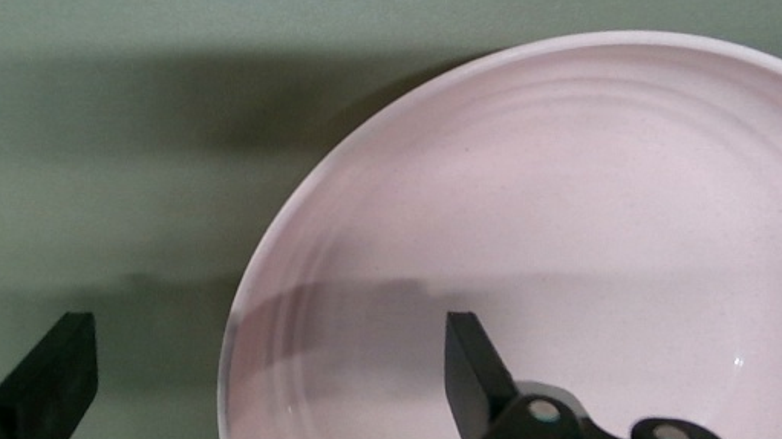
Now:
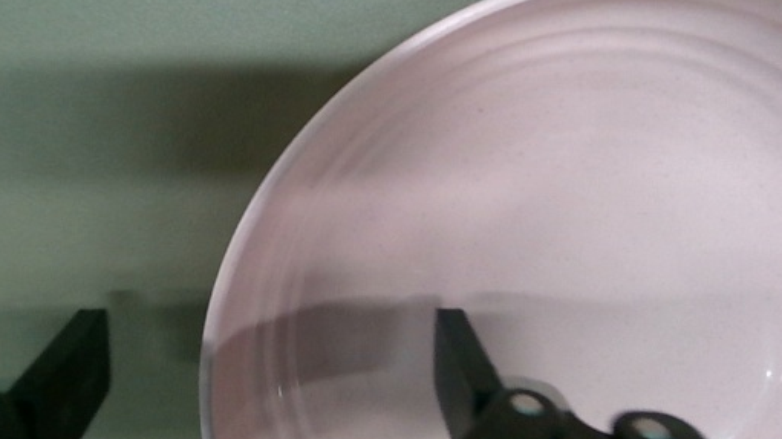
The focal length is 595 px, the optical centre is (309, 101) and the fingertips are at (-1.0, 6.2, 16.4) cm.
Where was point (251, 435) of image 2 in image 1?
[261, 399]
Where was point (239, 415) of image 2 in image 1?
[251, 379]
